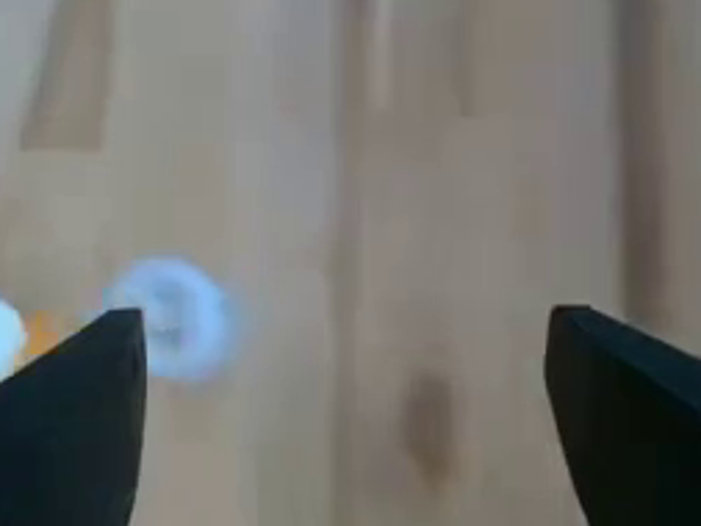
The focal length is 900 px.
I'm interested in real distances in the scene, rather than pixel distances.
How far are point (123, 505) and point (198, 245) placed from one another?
0.217 metres

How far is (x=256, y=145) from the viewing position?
314 millimetres

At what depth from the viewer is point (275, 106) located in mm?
316

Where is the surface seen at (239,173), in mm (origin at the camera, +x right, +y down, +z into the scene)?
(-39, -32, 312)

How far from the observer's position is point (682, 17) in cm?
32.9

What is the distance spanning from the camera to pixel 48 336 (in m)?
0.299

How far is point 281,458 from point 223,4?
0.162 meters

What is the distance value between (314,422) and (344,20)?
0.467 ft

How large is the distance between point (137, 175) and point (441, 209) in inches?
4.20

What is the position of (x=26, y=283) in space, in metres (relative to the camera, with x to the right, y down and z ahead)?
(-0.112, 0.007, 0.302)

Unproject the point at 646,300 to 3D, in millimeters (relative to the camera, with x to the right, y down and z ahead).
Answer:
(98, 12, 313)

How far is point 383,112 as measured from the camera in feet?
1.043

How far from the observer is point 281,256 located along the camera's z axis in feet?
1.011

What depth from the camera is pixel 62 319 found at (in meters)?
0.301

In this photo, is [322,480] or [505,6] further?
[505,6]

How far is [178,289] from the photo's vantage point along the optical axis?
0.247 m

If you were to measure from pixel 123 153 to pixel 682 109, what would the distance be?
0.198 meters

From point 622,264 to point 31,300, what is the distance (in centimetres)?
20.1

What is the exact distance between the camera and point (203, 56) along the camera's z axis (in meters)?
0.318
